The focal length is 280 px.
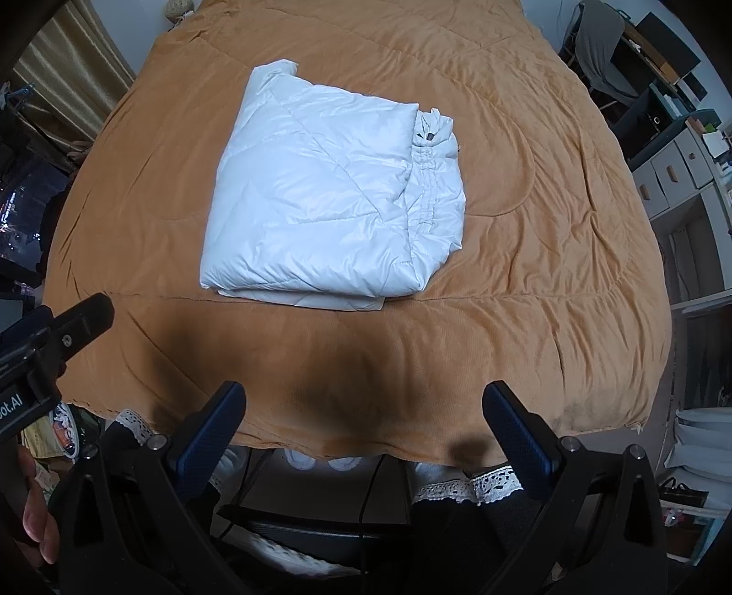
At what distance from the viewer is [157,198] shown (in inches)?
17.06

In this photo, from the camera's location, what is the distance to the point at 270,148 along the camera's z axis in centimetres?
32.2

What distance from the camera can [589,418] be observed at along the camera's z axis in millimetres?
390

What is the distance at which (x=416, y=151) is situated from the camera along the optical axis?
36.2 cm

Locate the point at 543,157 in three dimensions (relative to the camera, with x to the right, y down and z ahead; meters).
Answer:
(0.388, -0.310, 0.458)

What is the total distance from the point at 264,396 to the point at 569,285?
1.762 feet

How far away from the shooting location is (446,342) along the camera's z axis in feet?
1.212

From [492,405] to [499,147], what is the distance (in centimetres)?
54.5

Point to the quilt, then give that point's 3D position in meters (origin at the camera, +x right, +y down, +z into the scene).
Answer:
(525, 283), at (0.267, -0.030, 0.408)

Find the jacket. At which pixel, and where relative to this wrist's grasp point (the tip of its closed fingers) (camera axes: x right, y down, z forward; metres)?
(330, 201), offset (-0.038, -0.150, 0.174)

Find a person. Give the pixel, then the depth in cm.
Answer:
(476, 484), 29.5 cm

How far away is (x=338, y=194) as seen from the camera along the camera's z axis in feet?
1.001

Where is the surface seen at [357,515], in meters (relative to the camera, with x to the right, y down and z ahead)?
(-0.021, 0.793, 0.832)

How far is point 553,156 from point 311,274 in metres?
0.588

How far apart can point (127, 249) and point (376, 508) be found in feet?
3.583

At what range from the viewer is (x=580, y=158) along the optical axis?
1.521 ft

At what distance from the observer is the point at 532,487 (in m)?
0.062

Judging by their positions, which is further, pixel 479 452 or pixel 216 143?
pixel 216 143
